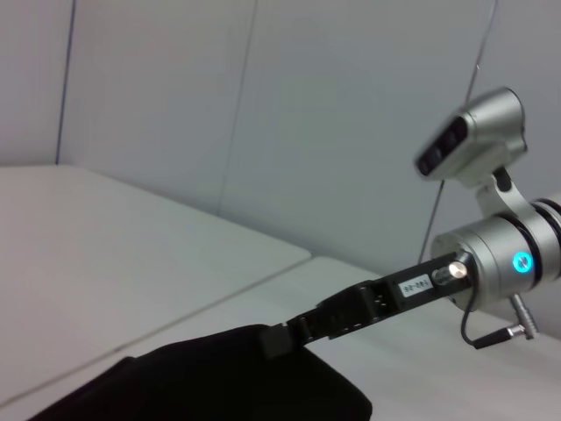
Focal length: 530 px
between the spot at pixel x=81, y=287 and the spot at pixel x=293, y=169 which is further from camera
spot at pixel x=293, y=169
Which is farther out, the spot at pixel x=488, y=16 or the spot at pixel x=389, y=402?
spot at pixel x=488, y=16
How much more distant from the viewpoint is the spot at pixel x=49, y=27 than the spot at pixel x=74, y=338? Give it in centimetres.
53
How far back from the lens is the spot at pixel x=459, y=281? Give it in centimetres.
41
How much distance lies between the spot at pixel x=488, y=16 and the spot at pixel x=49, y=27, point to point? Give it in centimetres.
78
